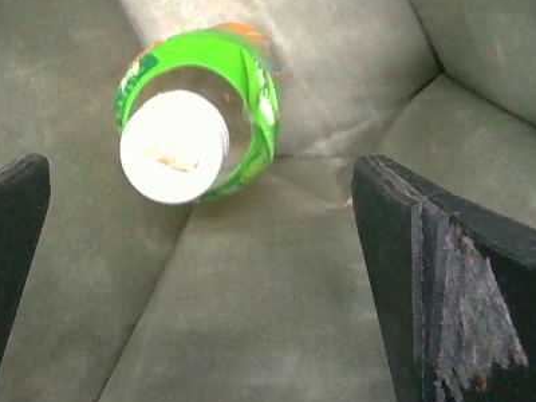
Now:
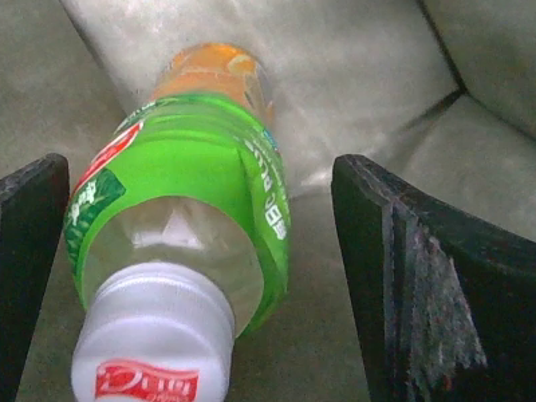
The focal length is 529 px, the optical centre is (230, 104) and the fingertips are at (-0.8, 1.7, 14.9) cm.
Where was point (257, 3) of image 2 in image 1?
out of view
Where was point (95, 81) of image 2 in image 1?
[134, 46]
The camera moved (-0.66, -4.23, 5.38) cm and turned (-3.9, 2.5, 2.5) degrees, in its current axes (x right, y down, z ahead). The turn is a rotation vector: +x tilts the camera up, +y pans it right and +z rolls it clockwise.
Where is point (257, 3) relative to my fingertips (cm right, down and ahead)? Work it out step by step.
Match in image 1: out of view, so can't triangulate
Depth ≈ 29.1 cm
Right of the camera = (x - centre x) · depth / focal length = (257 - 230) · 29.1 / 529 = 1.5 cm
Down from the camera = (y - centre y) · depth / focal length = (3 - 104) · 29.1 / 529 = -5.6 cm
Offset = (right, down, depth) - fingertips = (1.5, -5.6, 29.1) - (-0.8, 1.7, 14.9) = (2.3, -7.3, 14.2) cm
Would closing now pinch that exact spot? no
